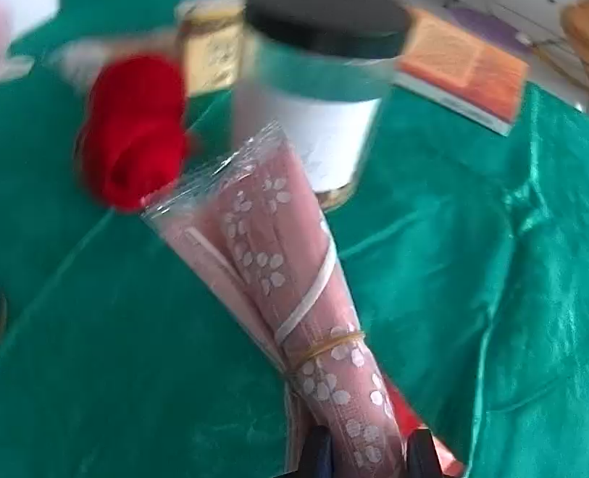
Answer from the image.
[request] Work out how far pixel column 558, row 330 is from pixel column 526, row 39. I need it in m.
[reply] 2.277m
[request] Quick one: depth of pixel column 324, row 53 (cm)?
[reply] 18.1cm
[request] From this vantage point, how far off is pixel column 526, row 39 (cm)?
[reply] 193.3cm
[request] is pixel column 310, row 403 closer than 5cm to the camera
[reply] No
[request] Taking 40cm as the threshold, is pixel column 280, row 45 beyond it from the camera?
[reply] No
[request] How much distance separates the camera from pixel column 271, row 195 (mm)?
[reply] 132mm
